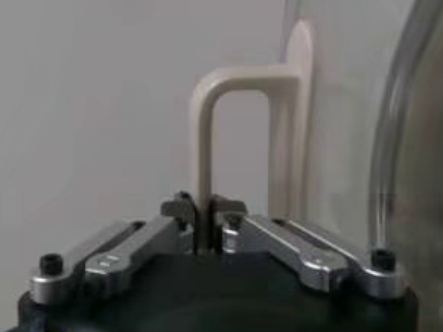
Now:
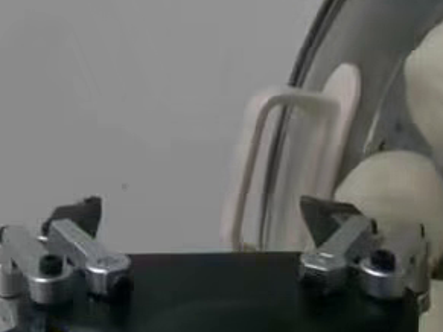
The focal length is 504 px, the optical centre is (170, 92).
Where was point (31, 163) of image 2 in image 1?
[118, 145]
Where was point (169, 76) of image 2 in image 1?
[253, 51]
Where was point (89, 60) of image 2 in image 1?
[170, 38]
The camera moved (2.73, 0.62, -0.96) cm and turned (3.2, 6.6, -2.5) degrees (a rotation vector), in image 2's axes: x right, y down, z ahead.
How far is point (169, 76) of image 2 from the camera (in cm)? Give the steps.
In image 1: (253, 51)
Lens distortion: small
Corrected for the turn = (253, 51) rotated by (-3.2, -6.6, 2.5) degrees = (195, 82)
Disparity in x = 195 - 169 = 26 px
Pixels from centre = 195 - 170 = 25 px
Depth = (focal length * move right - pixels from centre * move ahead) / disparity = (504 * 2.73 - 25 * (-0.96)) / 26 = (1375.92 - (-24)) / 26 = 1399.92 / 26 = 53.8 cm
